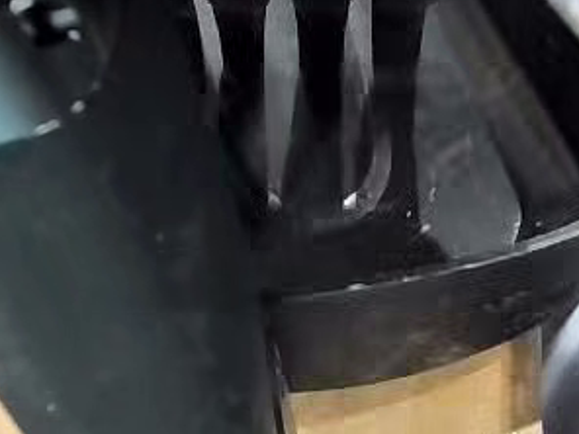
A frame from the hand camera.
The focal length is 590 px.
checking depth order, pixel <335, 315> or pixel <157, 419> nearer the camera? pixel <157, 419>
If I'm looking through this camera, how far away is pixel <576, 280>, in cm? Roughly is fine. 12
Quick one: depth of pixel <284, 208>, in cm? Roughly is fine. 16
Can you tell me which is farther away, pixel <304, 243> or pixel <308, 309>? pixel <304, 243>
